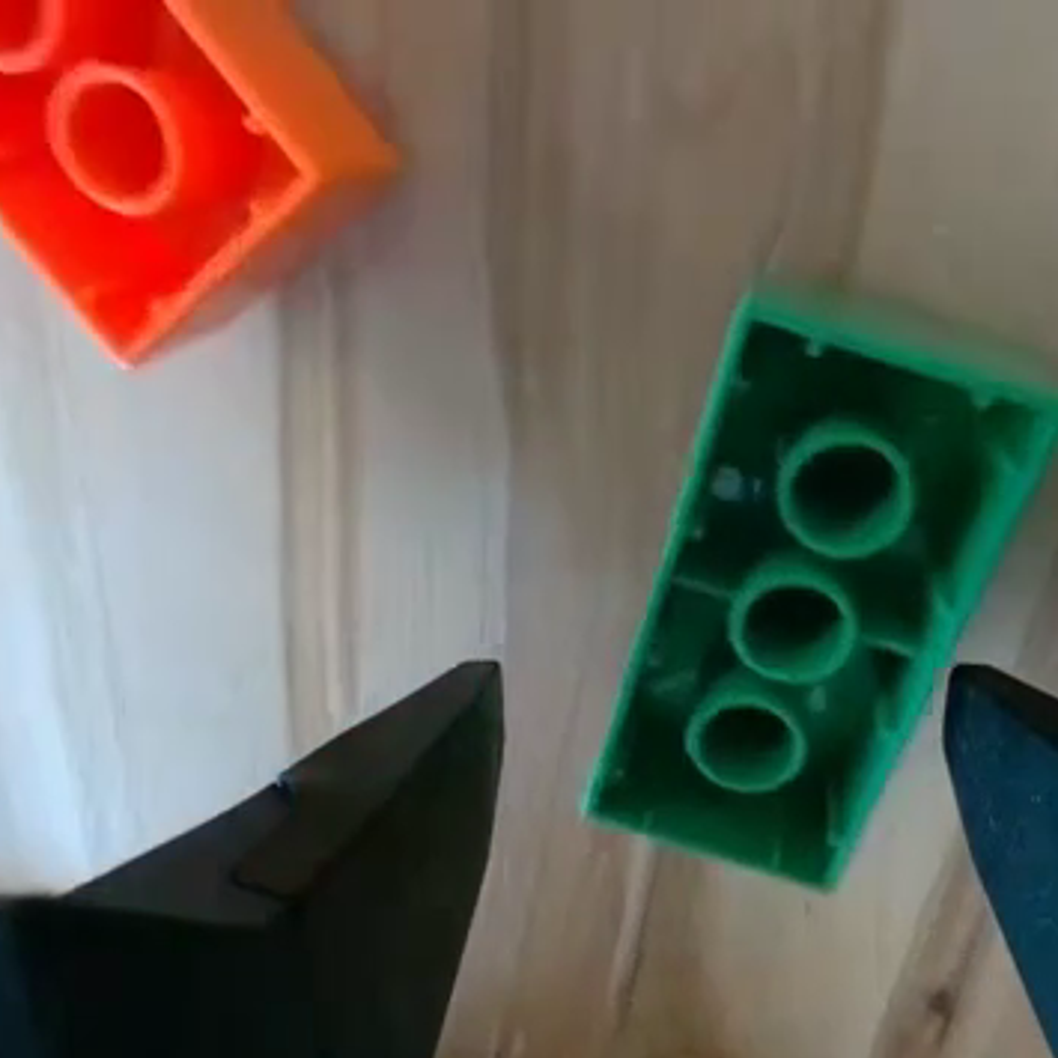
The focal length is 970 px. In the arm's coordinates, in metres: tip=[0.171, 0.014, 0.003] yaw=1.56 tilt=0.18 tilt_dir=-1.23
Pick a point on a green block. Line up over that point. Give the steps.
Green block: pixel (821, 633)
Spot straight below the gripper: (742, 713)
Gap right in the picture: about 0.008 m
Gap up in the picture: about 0.010 m
Picture right, in the arm's axes = (cos(yaw), sin(yaw)) = (cos(1.56), sin(1.56)) = (0.011, 1.000)
Picture up, in the arm's axes = (-sin(yaw), cos(yaw)) = (-1.000, 0.011)
Move = gap right * picture right + gap up * picture up = 0.008 * (0.011, 1.000) + 0.010 * (-1.000, 0.011) = (-0.010, 0.008) m
Goal = tip + move = (0.171, 0.014) + (-0.010, 0.008) = (0.161, 0.022) m
Distance to move = sqrt((-0.010)^2 + 0.008^2) = 0.013 m
Already lined up (within 0.02 m)? 0.013 < 0.02, so yes
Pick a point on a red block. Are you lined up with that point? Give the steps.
Red block: pixel (96, 135)
Spot straight below the gripper: (742, 713)
Gap right in the picture: about -0.066 m
Gap up in the picture: about 0.060 m
Picture right, in the arm's axes = (cos(yaw), sin(yaw)) = (cos(1.56), sin(1.56)) = (0.011, 1.000)
Picture up, in the arm's axes = (-sin(yaw), cos(yaw)) = (-1.000, 0.011)
Move = gap right * picture right + gap up * picture up = -0.066 * (0.011, 1.000) + 0.060 * (-1.000, 0.011) = (-0.061, -0.065) m
Goal = tip + move = (0.171, 0.014) + (-0.061, -0.065) = (0.110, -0.051) m
Distance to move = sqrt((-0.061)^2 + (-0.065)^2) = 0.089 m
Lined up (within 0.02 m)? 0.089 >= 0.02, so no
